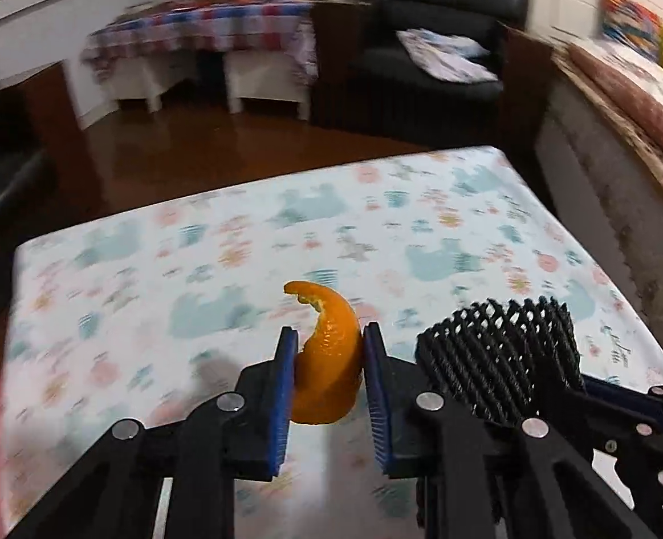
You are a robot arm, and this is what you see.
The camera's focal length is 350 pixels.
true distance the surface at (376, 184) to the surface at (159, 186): 107.9 cm
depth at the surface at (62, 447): 15.0 cm
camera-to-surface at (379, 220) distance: 29.1 cm
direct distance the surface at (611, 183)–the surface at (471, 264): 68.1 cm
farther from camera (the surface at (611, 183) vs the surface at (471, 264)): the surface at (611, 183)
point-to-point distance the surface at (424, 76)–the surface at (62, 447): 130.2 cm
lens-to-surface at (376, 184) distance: 31.6 cm
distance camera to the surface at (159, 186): 113.8 cm
